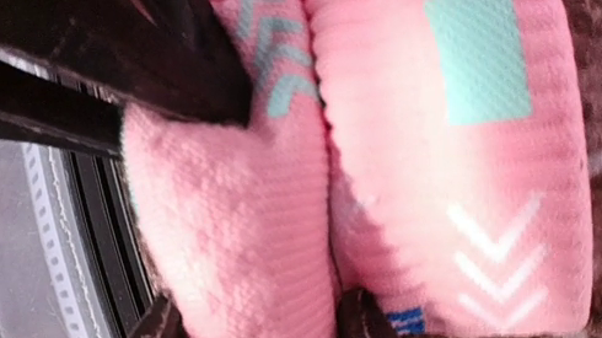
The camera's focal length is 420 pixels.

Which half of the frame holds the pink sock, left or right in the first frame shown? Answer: right
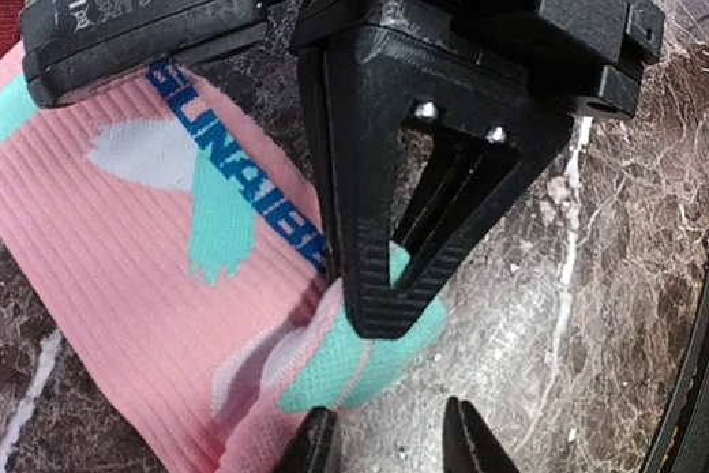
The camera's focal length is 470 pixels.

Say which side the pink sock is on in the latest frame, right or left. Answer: left
